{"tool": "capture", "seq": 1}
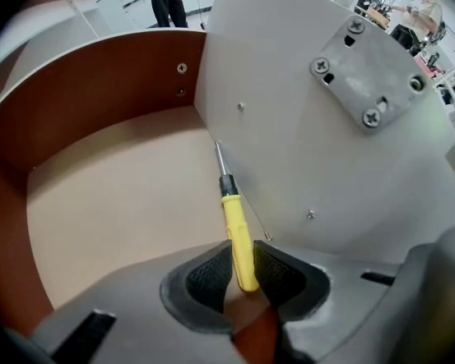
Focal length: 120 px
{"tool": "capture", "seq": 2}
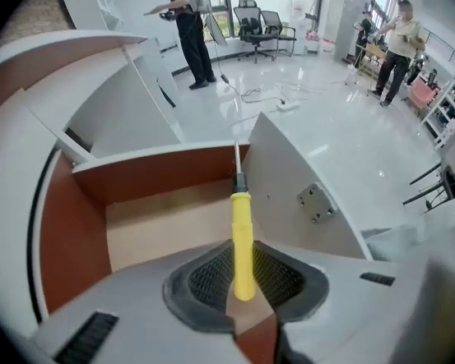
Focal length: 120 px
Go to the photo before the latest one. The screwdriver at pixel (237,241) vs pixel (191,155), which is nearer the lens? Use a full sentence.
Comparing the screwdriver at pixel (237,241) and pixel (191,155), the smaller distance from the camera belongs to the screwdriver at pixel (237,241).

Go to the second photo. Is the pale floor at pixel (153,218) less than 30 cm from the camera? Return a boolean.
true

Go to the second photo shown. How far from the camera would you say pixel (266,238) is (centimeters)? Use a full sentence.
The scene depth at pixel (266,238) is 21.4 cm.

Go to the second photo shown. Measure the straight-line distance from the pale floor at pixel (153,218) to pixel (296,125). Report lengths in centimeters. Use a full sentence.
The 3D distance between the pale floor at pixel (153,218) and pixel (296,125) comes to 110.4 cm.

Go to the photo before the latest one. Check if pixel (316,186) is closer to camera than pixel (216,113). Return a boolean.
true

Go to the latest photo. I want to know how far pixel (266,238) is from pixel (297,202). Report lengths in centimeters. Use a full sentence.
The real-world distance between pixel (266,238) and pixel (297,202) is approximately 10.7 cm.

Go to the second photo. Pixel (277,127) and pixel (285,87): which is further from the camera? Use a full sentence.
Between pixel (277,127) and pixel (285,87), the greater distance from the camera belongs to pixel (285,87).

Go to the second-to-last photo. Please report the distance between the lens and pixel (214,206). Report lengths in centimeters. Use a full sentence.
Looking through the camera, pixel (214,206) is about 12.8 cm away.

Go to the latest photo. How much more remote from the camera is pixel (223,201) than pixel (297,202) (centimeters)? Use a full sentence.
The front-to-back separation from pixel (297,202) back to pixel (223,201) is 11.9 cm.

